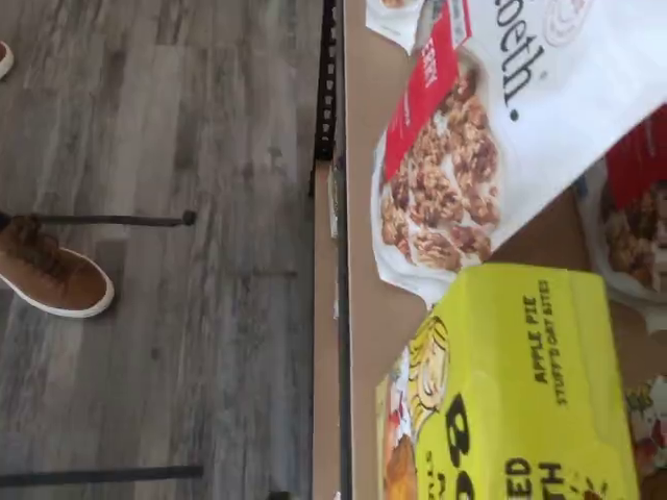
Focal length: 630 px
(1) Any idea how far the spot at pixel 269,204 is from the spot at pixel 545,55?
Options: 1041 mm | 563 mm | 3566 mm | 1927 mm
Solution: 1041 mm
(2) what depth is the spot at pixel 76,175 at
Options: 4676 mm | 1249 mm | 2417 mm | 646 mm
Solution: 1249 mm
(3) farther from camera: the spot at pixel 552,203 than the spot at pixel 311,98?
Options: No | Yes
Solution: No
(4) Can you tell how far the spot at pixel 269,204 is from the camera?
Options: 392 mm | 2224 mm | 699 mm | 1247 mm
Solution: 1247 mm
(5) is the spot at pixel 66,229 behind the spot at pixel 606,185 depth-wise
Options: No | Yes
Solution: Yes
